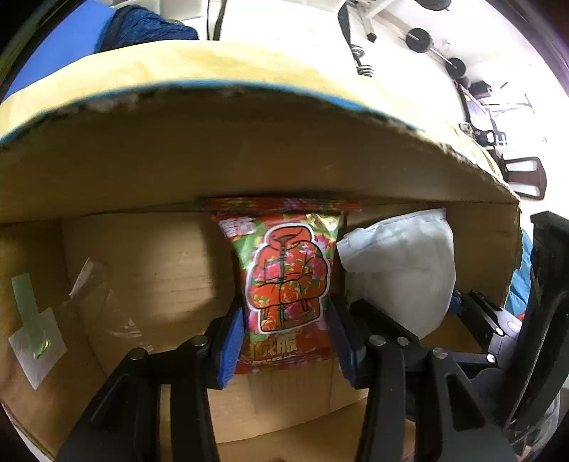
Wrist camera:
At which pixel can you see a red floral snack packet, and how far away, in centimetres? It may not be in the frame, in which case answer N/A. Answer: (285, 280), 11.1 cm
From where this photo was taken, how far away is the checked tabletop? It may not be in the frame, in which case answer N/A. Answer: N/A
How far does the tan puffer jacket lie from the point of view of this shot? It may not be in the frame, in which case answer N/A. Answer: N/A
